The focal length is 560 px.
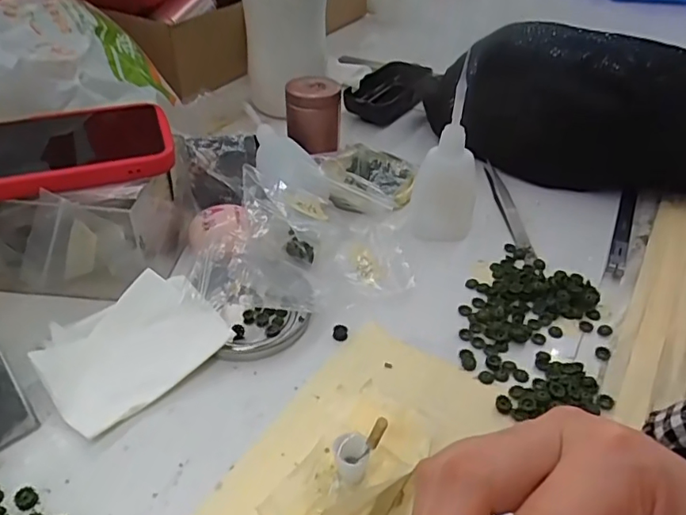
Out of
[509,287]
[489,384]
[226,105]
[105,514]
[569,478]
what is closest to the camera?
[569,478]

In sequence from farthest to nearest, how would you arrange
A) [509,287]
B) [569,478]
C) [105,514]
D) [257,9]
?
1. [257,9]
2. [509,287]
3. [105,514]
4. [569,478]

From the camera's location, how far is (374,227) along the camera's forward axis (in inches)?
15.81

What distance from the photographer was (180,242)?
0.378 metres

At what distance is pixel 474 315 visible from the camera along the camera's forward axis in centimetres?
34.0

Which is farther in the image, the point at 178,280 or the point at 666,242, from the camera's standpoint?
the point at 666,242

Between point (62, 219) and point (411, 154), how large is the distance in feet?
1.133

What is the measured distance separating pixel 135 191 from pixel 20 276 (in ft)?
0.333

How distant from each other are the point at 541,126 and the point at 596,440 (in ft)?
1.144

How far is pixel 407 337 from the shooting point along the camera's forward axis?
327mm

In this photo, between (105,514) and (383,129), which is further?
(383,129)

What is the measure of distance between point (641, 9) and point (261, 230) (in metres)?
0.915

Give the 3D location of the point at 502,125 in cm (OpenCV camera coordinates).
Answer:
(13.3, -11.0, 46.6)

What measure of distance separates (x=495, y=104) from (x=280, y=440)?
1.038 feet

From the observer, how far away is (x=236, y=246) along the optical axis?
342 millimetres

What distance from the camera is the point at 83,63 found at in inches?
15.38

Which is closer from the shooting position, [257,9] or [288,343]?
[288,343]

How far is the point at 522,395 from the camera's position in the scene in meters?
0.293

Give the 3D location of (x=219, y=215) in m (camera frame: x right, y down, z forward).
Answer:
(-0.084, -0.029, 0.380)

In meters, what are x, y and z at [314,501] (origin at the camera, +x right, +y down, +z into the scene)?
(-0.011, 0.095, 0.217)

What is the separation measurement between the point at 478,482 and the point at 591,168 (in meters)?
0.406

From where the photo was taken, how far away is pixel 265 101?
54.6 centimetres

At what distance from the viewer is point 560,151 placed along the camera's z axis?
478 mm
